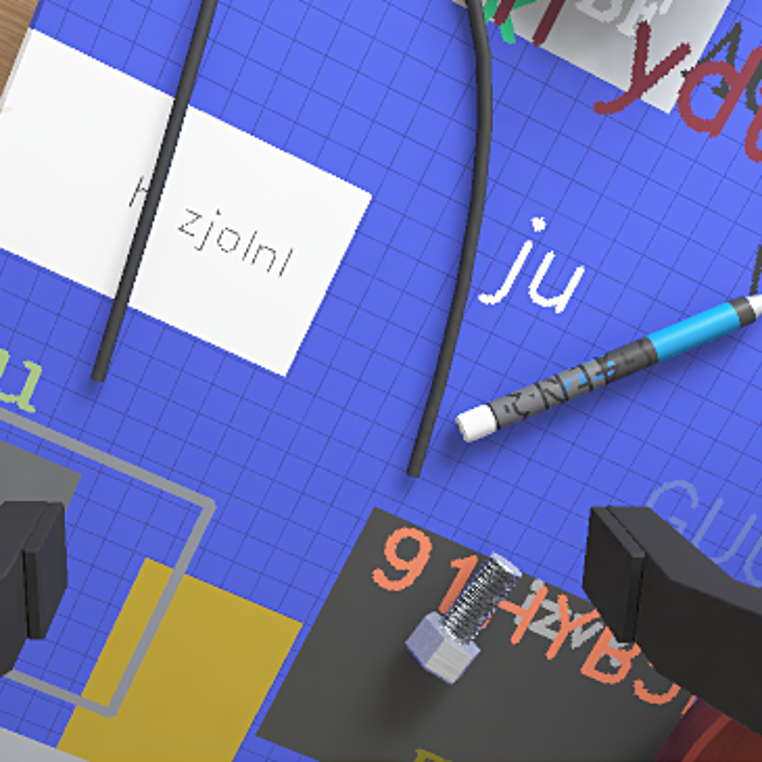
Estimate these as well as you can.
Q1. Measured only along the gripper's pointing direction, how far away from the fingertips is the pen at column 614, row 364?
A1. 5 inches

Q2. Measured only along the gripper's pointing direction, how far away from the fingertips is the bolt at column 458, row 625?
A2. 5 inches

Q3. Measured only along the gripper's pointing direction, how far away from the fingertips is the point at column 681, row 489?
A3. 6 inches

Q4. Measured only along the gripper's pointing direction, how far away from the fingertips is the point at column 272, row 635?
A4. 6 inches

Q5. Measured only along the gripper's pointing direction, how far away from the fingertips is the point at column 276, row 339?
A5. 6 inches

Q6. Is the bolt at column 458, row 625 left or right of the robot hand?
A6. right

